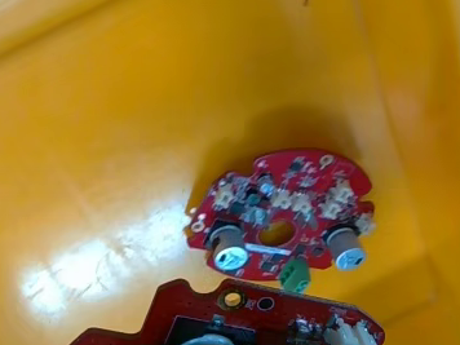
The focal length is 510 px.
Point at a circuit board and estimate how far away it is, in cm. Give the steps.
Location: (282, 207)
Opposite edges: (188, 235), (364, 196)
Apparent size = √((364 - 188)² + (235 - 196)²) = 180 px
Actual size ≈ 9.0 cm
Depth = focal length · actual size / apparent size = 510 · 9.0 / 180 = 25.5 cm
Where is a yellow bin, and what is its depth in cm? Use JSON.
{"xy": [61, 144], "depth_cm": 21.9}
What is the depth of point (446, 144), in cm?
20.7
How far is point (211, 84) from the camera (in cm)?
22.2
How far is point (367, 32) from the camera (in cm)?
22.7
